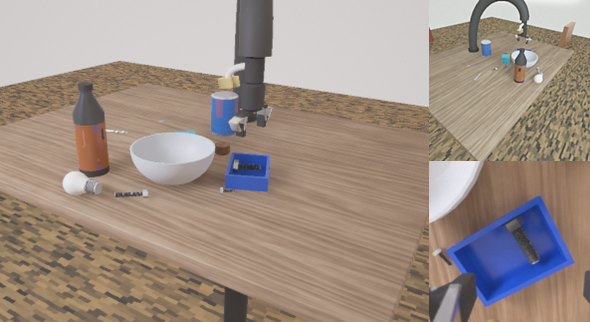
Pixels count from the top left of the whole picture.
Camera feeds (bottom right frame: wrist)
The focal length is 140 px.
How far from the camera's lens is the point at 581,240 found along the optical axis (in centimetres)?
19.1

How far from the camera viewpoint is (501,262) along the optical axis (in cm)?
20.0

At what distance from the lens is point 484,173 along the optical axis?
173 millimetres

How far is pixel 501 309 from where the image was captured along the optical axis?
224 mm

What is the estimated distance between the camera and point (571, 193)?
0.18 m

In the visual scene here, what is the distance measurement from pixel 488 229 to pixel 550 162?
0.366ft

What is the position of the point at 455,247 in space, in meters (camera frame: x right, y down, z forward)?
(-0.064, 0.007, 0.167)

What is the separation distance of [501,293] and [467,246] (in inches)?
3.07

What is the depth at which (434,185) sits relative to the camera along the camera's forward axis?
0.17 metres

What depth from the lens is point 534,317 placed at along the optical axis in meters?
0.23

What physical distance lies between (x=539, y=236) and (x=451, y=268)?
0.14m

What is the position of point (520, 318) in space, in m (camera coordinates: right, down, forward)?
(0.018, 0.122, 0.227)

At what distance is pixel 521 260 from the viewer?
7.82 inches
